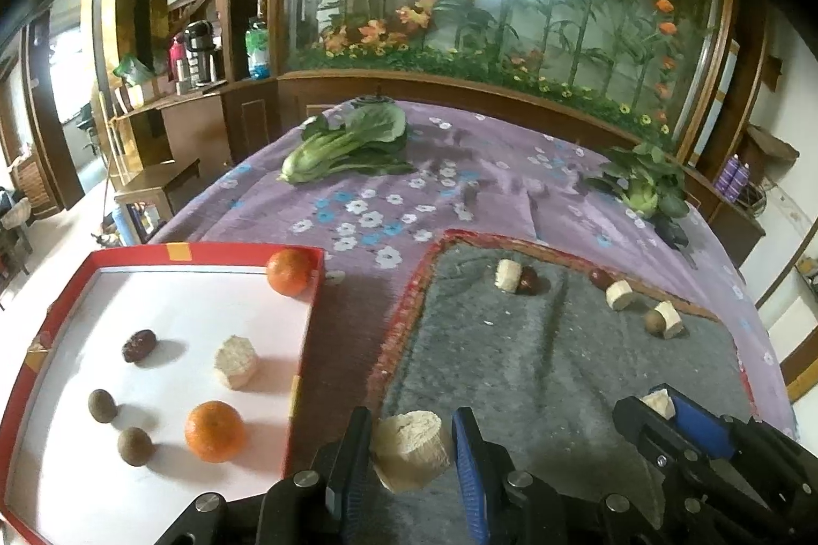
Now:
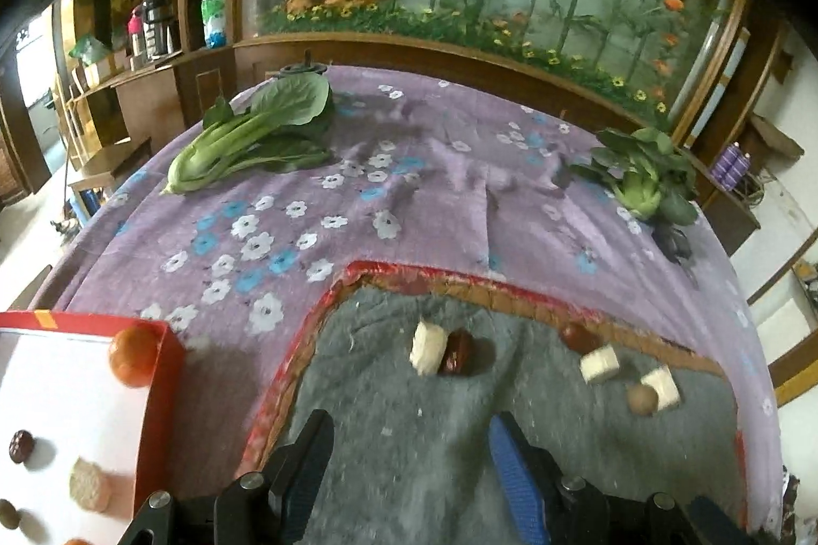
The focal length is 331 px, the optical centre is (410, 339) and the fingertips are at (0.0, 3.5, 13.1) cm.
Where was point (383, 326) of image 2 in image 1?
[477, 263]
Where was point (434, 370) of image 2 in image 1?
[513, 289]
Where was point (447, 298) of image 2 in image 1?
[514, 251]
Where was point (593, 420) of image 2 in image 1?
[621, 333]
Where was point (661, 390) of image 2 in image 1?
[667, 315]
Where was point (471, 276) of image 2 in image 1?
[527, 241]
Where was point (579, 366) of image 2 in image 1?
[605, 297]
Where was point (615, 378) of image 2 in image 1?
[632, 308]
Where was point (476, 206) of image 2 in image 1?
[522, 204]
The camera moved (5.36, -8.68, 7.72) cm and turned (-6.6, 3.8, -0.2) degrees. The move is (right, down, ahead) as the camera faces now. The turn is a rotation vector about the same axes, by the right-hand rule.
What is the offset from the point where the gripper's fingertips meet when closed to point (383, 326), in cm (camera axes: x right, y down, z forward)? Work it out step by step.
In image 1: (477, 263)
Lens distortion: small
With the camera's turn undone = (477, 263) rotated by (6.6, -3.8, 0.2) degrees = (457, 223)
Shift in y = 223 - 326 = -103 px
Pixels from centre = 223 - 339 = -116 px
Depth = (focal length * move down - pixels from centre * move ahead) / shift = (331 * (-8.68) - (-116) * 7.72) / (-103) = (-2873.08 - (-895.52)) / (-103) = -1977.56 / (-103) = 19.2 cm
Right of the camera = (x - centre x) * depth / focal length = (383 - 410) * 19.2 / 331 = -1.6 cm
Down from the camera = (y - centre y) * depth / focal length = (326 - 339) * 19.2 / 331 = -0.8 cm
Offset = (right, down, depth) - fingertips = (-1.6, -0.8, 19.2) - (0.0, 3.5, 13.1) = (-1.6, -4.3, 6.1) cm
Between the fingers? no
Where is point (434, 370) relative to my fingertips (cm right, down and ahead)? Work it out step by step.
In image 1: (513, 289)
Lens distortion: small
With the camera's turn undone = (513, 289) rotated by (6.6, -3.8, 0.2) degrees = (492, 251)
Shift in y = 251 - 370 = -119 px
Pixels from centre = 251 - 339 = -88 px
Depth = (focal length * move down - pixels from centre * move ahead) / shift = (331 * (-8.68) - (-88) * 7.72) / (-119) = (-2873.08 - (-679.36)) / (-119) = -2193.72 / (-119) = 18.4 cm
Right of the camera = (x - centre x) * depth / focal length = (434 - 410) * 18.4 / 331 = 1.3 cm
Down from the camera = (y - centre y) * depth / focal length = (370 - 339) * 18.4 / 331 = 1.7 cm
Offset = (right, down, depth) - fingertips = (1.3, 1.7, 18.4) - (0.0, 3.5, 13.1) = (1.3, -1.8, 5.3) cm
Between the fingers? no
